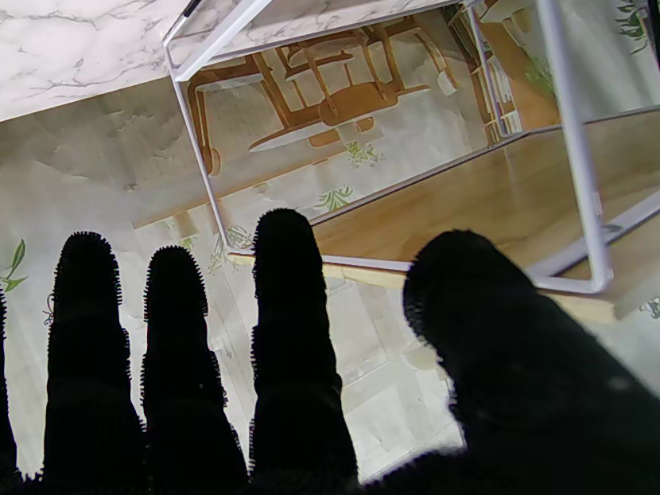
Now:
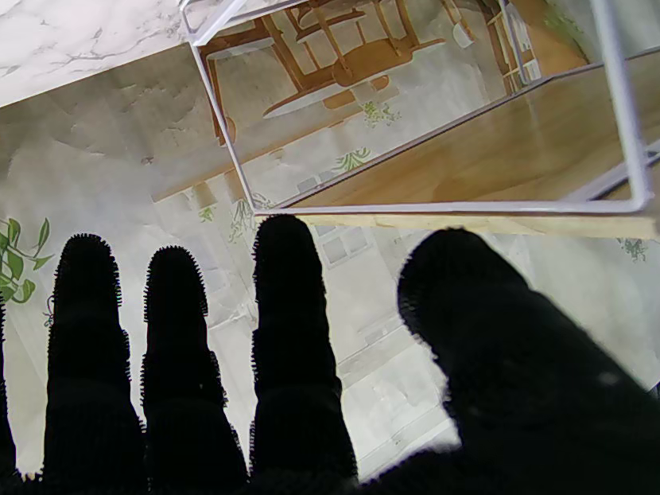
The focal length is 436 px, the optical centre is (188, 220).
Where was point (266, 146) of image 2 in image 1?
[250, 180]
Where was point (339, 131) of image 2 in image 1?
[323, 169]
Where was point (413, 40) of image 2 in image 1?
[399, 84]
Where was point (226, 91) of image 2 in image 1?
[213, 122]
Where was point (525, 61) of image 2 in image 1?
[505, 112]
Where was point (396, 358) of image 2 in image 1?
[370, 401]
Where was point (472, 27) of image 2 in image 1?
[456, 76]
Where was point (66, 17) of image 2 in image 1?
[45, 46]
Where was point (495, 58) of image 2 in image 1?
[477, 107]
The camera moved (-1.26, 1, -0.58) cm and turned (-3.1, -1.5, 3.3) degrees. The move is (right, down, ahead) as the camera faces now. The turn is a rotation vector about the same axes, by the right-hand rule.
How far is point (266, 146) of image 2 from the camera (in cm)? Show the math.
Match in image 1: (250, 180)
Lens distortion: small
Without the rotation = (250, 180) rotated by (3.1, 1.5, -3.3) degrees = (259, 152)
Parallax in x = 259 - 266 = -7 px, too small to triangulate
Depth by eye ≈ 71.3 cm
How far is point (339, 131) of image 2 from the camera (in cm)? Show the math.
Match in image 1: (323, 169)
Lens distortion: small
Without the rotation = (323, 169) rotated by (3.1, 1.5, -3.3) degrees = (333, 136)
Parallax in x = 333 - 339 = -6 px, too small to triangulate
Depth by eye ≈ 75.0 cm
